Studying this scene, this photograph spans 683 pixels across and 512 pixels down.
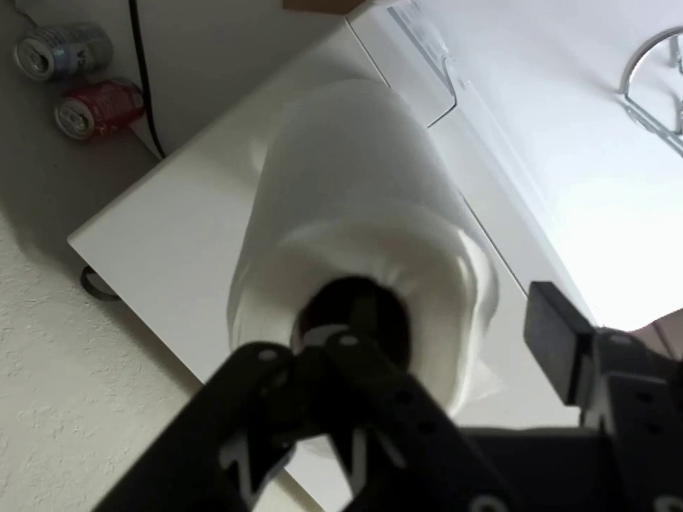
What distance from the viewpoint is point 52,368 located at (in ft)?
1.706

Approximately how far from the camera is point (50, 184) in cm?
63.3

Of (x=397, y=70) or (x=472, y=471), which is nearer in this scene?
(x=472, y=471)

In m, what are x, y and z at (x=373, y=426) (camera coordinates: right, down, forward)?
(0.006, 0.030, 0.092)

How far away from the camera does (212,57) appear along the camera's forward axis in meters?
0.730

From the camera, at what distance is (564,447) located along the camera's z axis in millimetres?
91

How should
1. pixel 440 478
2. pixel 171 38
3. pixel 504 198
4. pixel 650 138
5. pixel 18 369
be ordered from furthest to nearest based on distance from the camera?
pixel 171 38
pixel 650 138
pixel 18 369
pixel 504 198
pixel 440 478

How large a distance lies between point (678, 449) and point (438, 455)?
0.038 meters

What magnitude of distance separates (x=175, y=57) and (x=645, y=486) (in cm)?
78.8

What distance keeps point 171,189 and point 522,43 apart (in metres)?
0.459

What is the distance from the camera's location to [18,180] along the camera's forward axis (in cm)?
60.1

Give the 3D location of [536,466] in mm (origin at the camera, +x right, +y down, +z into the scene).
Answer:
(33, 35, 87)

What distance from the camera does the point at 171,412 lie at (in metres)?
0.604

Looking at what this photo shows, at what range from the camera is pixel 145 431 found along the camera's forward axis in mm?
566

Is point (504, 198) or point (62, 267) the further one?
point (62, 267)

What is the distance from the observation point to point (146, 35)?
736 millimetres

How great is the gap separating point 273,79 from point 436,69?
131 millimetres

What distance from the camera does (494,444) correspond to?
9.2 cm

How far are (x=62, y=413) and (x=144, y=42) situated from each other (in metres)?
0.508

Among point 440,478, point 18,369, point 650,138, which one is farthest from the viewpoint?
point 650,138

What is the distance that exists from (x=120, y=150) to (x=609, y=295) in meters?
0.746

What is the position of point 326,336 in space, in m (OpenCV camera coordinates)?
(-0.004, 0.022, 0.141)

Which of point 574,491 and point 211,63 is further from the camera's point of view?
point 211,63
